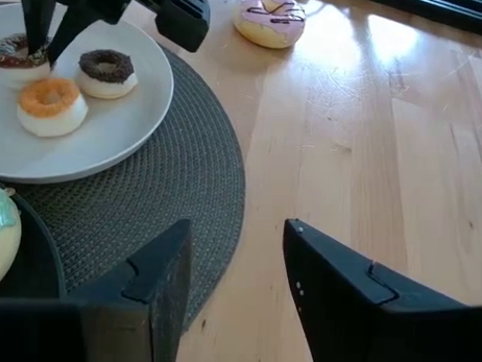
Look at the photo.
how wide the sprinkled chocolate donut at <105, 65> is?
43 mm
nearer the camera? the sprinkled chocolate donut at <105, 65> or the black plate at <33, 280>
the black plate
